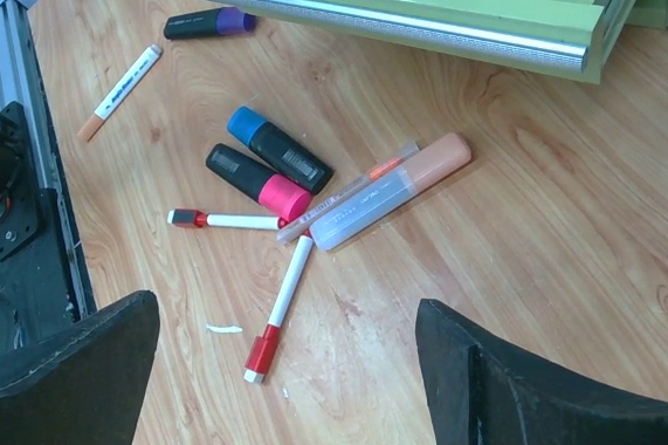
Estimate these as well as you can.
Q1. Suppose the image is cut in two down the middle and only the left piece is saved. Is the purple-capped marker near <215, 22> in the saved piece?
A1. yes

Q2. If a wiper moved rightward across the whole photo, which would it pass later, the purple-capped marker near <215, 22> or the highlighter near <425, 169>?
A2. the highlighter

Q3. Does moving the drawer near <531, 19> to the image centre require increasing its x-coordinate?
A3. no

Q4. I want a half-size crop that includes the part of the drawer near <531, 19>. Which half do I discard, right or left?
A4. left

